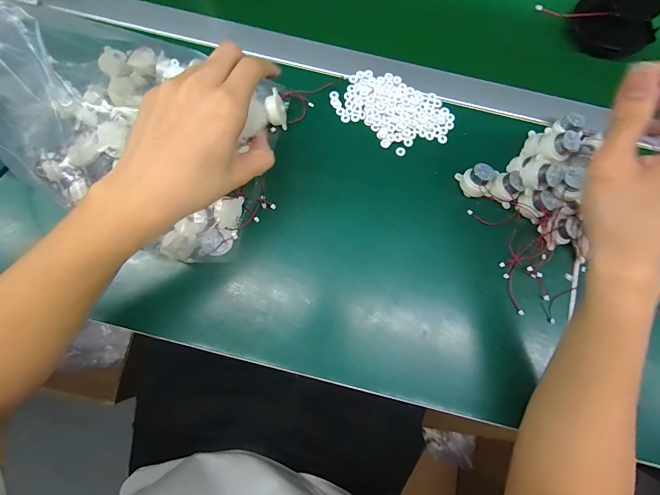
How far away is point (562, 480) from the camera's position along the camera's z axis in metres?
0.279

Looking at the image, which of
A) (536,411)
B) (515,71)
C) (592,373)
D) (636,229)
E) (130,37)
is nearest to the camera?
(636,229)

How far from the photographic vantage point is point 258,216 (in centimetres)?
36.6

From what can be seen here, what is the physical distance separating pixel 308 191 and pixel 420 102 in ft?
0.569

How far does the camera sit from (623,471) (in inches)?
10.39

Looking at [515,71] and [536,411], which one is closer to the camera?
[536,411]

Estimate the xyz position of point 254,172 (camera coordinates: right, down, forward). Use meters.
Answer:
(-0.062, -0.061, 0.271)

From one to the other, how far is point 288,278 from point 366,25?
0.707 m

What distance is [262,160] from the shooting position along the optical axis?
27.4cm

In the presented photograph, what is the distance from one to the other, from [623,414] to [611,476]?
0.170 ft

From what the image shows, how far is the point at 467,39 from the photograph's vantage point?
79.1 cm

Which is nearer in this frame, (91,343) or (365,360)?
(365,360)

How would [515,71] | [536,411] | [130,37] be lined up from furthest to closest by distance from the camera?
[515,71], [130,37], [536,411]

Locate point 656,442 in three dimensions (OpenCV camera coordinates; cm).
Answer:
(34.9, 20.8, 35.2)

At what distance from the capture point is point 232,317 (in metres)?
0.353

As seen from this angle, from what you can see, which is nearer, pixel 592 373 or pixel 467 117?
pixel 592 373

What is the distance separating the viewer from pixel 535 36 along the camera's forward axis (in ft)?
2.428

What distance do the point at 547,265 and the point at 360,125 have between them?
0.859 ft

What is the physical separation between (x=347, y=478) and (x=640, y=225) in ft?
1.566

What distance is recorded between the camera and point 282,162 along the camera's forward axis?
14.99 inches

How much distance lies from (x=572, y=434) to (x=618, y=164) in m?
0.223

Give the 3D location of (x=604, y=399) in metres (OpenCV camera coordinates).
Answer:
(0.222, 0.123, 0.267)

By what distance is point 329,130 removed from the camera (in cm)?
39.2
